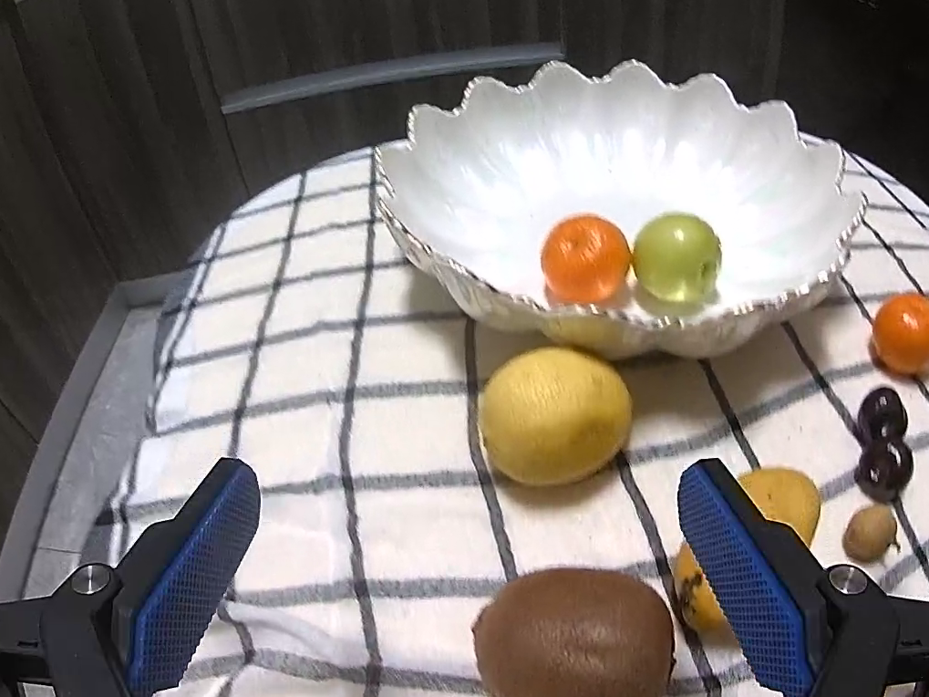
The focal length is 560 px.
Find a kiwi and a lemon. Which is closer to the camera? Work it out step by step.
Kiwi: at (573, 648), depth ≈ 13.4 cm
Lemon: at (554, 416), depth ≈ 19.8 cm
Depths: 13.4 < 19.8
Closer: kiwi
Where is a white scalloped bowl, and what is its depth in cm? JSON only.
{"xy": [796, 183], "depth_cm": 31.3}
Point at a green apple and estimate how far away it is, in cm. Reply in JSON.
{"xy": [676, 256], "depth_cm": 26.7}
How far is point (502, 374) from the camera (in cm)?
21.6
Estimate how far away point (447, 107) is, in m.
0.898
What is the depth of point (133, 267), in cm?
105.4
